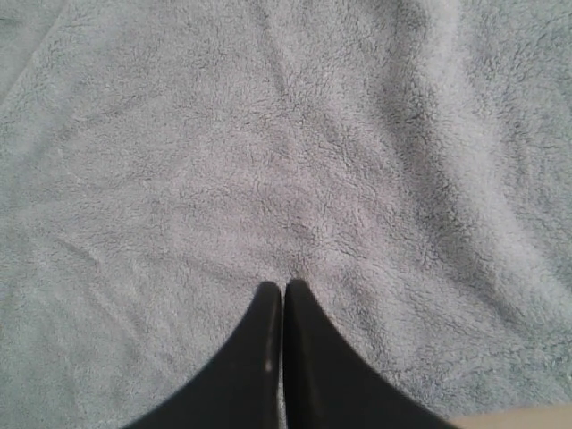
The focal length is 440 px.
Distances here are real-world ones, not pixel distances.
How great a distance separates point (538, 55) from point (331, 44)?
9.0 centimetres

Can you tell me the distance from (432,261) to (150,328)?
16.2 centimetres

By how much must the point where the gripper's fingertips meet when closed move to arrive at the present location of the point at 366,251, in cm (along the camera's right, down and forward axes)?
(4.0, -0.5, 9.0)

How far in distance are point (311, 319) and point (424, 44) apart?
0.501 ft

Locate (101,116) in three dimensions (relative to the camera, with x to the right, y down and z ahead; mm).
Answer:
(-112, -48, 271)

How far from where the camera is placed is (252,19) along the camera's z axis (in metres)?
0.233

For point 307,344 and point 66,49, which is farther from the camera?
point 66,49

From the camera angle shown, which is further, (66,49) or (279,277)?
(66,49)

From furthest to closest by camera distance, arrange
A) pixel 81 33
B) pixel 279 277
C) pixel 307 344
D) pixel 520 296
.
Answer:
pixel 81 33 → pixel 279 277 → pixel 520 296 → pixel 307 344

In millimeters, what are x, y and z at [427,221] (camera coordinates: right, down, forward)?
(64, 12, 198)

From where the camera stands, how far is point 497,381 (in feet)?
0.617

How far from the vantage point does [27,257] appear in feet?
0.958

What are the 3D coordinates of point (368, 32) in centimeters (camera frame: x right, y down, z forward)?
(4.0, -7.7, 20.9)

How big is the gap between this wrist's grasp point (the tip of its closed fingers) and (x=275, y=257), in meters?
0.108

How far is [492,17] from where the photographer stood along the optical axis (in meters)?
0.189

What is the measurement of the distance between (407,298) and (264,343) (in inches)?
5.28

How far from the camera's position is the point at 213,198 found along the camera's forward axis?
0.242 metres

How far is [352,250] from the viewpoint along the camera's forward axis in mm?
212

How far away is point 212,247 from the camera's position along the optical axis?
242 millimetres

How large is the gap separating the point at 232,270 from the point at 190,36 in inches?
5.19

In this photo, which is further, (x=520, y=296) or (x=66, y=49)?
(x=66, y=49)

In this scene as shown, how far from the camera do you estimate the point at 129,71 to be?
0.263 meters

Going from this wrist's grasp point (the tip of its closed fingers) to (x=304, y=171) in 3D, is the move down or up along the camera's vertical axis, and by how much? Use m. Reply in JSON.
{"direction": "up", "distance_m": 0.044}

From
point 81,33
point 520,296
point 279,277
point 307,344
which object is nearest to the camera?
point 307,344

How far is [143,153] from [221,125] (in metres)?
0.054

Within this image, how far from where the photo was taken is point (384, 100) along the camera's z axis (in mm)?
207

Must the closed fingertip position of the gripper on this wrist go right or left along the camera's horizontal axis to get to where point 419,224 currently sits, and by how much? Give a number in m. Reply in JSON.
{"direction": "right", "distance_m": 0.062}
